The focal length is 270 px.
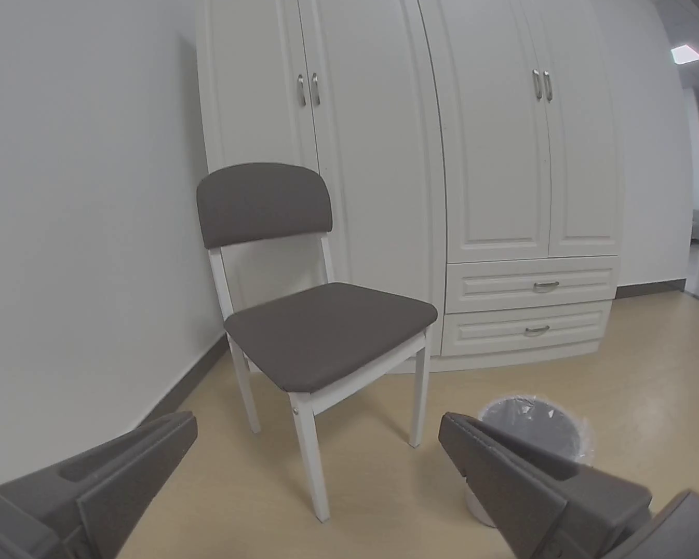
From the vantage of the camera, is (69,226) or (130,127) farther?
(130,127)

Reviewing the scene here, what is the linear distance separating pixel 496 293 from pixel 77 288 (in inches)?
52.03

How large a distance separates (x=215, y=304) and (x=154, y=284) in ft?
1.303

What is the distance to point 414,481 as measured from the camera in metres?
0.587

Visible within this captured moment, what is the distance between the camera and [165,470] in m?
0.061

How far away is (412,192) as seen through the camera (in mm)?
840

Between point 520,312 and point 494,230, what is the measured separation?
33.6cm

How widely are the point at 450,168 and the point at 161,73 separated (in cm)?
119.1

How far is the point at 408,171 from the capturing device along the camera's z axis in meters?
0.821

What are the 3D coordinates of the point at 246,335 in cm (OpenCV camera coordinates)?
(-20.3, 11.1, 50.5)

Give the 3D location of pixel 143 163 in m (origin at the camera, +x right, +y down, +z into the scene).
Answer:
(-0.726, -0.426, 0.751)

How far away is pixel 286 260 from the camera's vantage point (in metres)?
0.920

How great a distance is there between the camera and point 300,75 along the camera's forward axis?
738 millimetres

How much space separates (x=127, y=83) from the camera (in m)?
0.620

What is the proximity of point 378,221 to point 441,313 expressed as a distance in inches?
15.78

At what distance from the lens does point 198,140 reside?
1.073 meters

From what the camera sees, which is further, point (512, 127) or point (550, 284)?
point (550, 284)

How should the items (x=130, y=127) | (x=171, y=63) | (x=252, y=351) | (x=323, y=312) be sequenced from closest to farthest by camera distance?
(x=252, y=351) < (x=323, y=312) < (x=130, y=127) < (x=171, y=63)

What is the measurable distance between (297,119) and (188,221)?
637mm

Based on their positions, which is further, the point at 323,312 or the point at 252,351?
the point at 323,312

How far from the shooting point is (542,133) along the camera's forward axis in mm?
755

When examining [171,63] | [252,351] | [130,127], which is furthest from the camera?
[171,63]

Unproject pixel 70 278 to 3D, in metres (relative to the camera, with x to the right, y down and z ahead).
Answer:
(-0.726, -0.007, 0.482)
